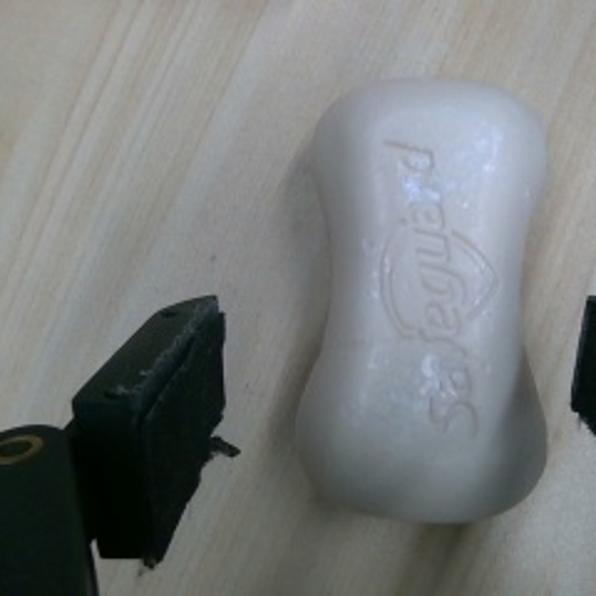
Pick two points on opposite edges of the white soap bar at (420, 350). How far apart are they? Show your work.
True span ~ 8.9 cm
Opposite edges: (419, 520), (422, 80)
Span in the image = sqrt((422 - 419)**2 + (520 - 80)**2) = 440 px
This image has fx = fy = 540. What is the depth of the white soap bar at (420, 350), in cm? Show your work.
Depth = focal length * true span / span in the image = 540 * 8.9 / 440 = 10.9 cm
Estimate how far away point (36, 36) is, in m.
0.148
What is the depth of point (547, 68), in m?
0.139
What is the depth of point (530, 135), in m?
0.111
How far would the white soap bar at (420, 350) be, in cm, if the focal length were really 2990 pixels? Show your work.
Depth = focal length * true span / span in the image = 2990 * 8.9 / 440 = 60.5 cm
